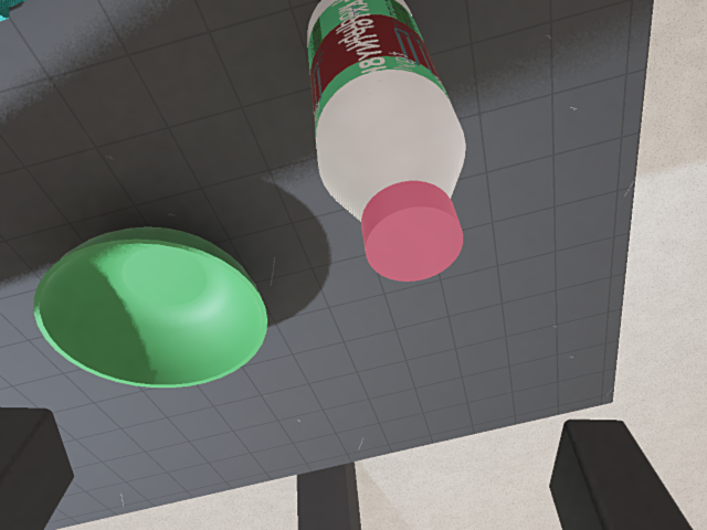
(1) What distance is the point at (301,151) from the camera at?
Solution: 33.3 centimetres
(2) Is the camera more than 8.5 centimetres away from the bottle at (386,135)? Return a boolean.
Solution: True
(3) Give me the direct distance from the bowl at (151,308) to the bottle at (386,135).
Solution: 26.8 centimetres
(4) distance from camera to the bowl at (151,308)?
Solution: 40.1 centimetres
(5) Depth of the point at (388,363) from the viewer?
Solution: 47.5 centimetres
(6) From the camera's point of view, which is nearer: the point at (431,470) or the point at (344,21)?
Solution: The point at (344,21)
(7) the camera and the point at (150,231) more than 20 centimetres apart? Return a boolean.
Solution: True
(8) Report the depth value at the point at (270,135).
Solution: 32.4 centimetres
